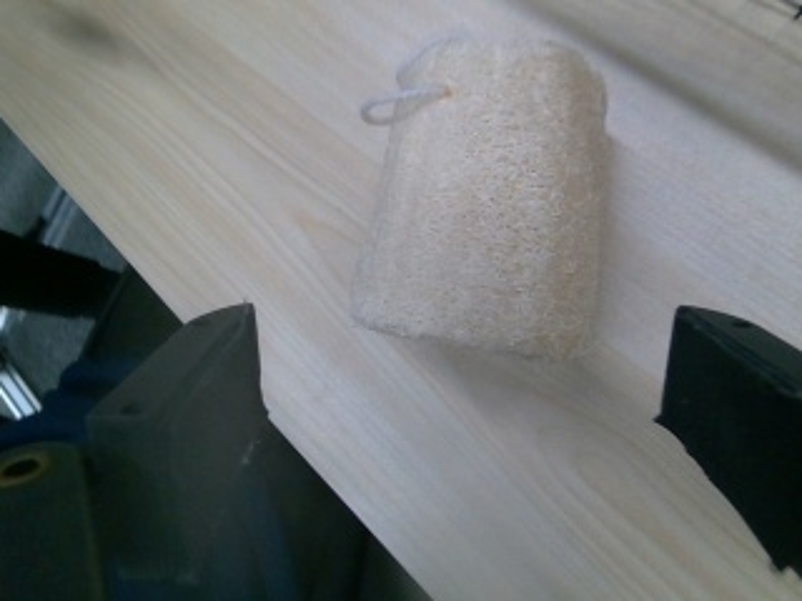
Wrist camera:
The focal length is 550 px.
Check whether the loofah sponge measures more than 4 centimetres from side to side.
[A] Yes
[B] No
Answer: [A]
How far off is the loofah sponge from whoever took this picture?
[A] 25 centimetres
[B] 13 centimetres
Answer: [B]
